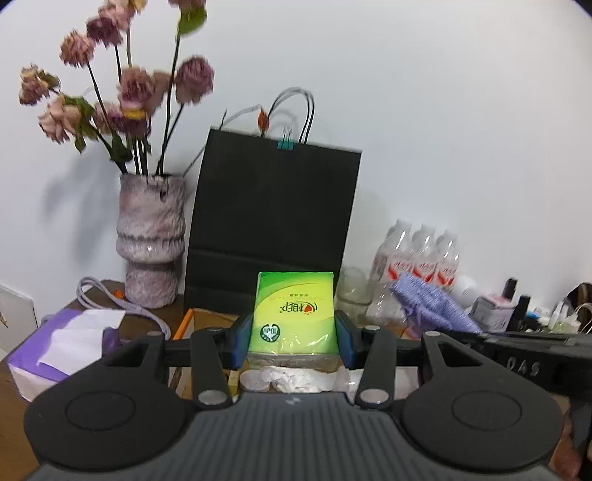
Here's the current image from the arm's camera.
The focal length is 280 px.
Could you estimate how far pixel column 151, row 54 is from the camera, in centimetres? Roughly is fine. 43cm
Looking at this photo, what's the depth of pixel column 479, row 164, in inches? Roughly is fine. 21in
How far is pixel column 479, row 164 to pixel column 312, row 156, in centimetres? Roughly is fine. 45cm
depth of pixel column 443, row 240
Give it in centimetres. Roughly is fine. 56cm
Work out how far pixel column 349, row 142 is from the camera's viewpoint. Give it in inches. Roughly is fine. 20in
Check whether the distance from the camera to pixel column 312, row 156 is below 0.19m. nope
